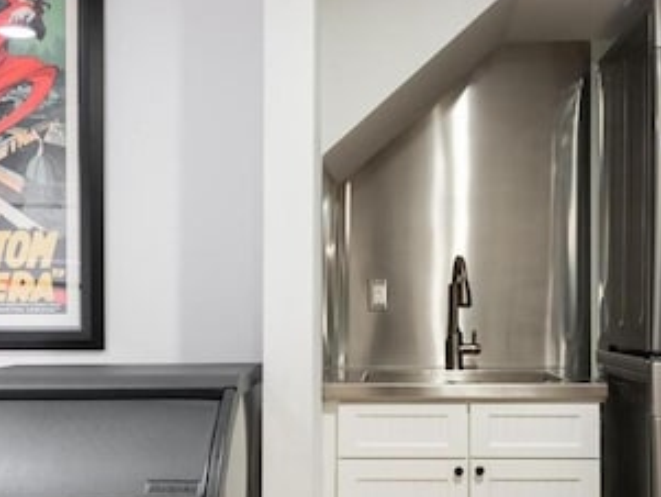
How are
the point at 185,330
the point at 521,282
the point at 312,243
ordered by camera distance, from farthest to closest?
the point at 521,282 > the point at 185,330 > the point at 312,243

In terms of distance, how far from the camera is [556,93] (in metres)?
3.00

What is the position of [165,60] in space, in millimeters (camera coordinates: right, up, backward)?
(-491, 560, -2579)

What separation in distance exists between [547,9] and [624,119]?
44cm

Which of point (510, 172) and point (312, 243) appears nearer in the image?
point (312, 243)

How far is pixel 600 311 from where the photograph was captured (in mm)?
2875

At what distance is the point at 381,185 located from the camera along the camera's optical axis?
3.02 metres

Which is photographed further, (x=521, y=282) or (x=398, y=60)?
(x=521, y=282)

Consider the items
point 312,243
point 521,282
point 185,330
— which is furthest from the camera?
point 521,282

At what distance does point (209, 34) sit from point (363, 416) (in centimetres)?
125

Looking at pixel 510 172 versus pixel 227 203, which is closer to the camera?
pixel 227 203

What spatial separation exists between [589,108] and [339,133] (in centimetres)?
111

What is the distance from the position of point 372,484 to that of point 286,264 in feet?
2.43

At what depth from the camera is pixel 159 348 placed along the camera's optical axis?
2512 millimetres

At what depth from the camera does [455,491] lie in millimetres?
2337

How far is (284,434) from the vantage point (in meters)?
2.09

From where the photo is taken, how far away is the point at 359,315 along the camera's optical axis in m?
3.00

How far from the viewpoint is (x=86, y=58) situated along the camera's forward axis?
2559mm

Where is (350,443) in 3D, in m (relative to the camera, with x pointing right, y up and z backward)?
(0.06, -0.58, -2.38)

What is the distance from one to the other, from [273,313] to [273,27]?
28.9 inches

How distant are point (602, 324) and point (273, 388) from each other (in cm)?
134

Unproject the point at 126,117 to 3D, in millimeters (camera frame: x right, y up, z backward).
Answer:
(-611, 387, -2570)

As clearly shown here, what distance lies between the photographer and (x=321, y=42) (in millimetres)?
2403
